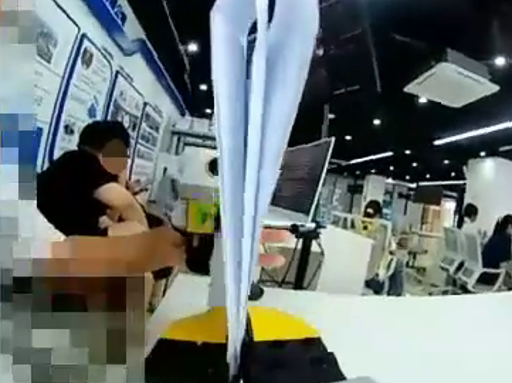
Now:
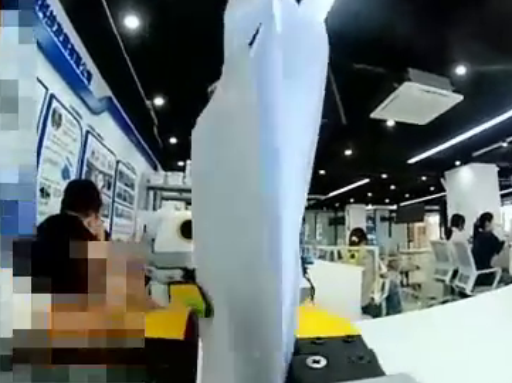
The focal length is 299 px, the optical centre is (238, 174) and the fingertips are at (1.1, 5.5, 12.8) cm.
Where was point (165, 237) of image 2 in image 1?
[190, 172]
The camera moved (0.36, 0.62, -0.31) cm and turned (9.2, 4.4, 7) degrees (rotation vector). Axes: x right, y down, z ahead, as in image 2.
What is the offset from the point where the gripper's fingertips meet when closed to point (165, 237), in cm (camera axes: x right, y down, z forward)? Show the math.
Same point in image 1: (190, 172)
Lens distortion: too large to triangulate
Estimated depth ≈ 30.7 cm
Right of the camera ≈ -7.8 cm
Down from the camera ≈ 6.8 cm
Offset = (right, down, depth) - fingertips = (-7.8, 6.8, 30.7) - (1.1, 5.5, 12.8) = (-8.9, 1.3, 17.9) cm
If I closed now, would that point be between the fingertips? no
